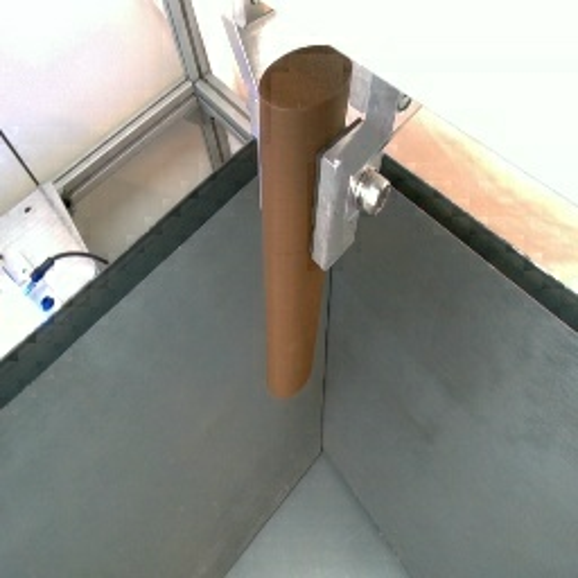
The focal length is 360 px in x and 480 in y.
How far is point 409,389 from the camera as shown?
30.3 centimetres

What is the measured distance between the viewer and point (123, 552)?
0.954ft

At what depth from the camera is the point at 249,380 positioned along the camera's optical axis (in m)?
0.324

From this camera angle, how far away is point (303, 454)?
13.94 inches

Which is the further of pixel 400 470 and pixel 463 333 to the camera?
pixel 400 470

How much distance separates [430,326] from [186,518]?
24.4cm

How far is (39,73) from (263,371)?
61.4cm

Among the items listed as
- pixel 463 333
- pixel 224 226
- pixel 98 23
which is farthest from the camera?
pixel 98 23

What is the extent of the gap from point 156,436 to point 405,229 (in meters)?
0.249

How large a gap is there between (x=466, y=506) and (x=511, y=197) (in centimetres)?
21.1

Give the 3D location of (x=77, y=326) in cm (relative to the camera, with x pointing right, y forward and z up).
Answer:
(-17.2, 29.6, -2.2)

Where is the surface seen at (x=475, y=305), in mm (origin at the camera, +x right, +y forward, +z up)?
(149, 271, -8)

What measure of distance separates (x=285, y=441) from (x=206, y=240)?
0.163 meters

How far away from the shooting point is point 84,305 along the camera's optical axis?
305mm

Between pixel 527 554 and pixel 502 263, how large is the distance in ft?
0.525

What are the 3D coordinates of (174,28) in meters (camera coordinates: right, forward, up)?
(-0.202, 0.660, 0.372)

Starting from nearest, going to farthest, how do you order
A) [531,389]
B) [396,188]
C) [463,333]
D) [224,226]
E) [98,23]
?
[531,389] < [463,333] < [224,226] < [396,188] < [98,23]

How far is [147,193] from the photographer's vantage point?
713 mm

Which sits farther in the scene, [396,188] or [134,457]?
[396,188]

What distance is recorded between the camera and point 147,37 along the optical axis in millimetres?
690

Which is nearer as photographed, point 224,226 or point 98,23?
point 224,226

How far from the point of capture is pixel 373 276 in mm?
323

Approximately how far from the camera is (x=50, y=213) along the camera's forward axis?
0.568 m
